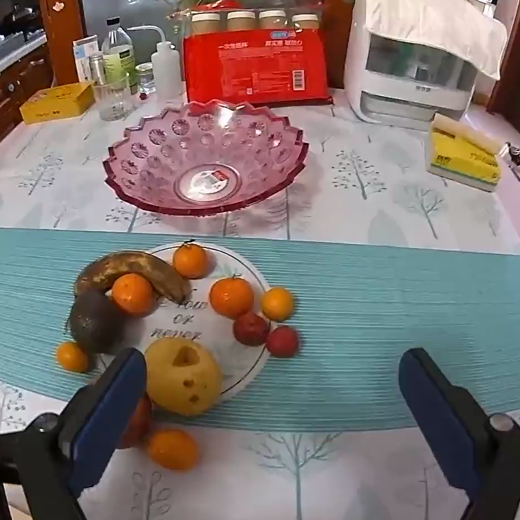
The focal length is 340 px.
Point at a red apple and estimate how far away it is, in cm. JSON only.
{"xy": [251, 330], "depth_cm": 31.8}
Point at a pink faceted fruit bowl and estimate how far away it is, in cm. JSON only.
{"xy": [198, 159], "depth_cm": 48.6}
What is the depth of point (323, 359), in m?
0.330
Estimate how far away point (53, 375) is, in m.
0.291
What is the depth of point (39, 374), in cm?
28.9
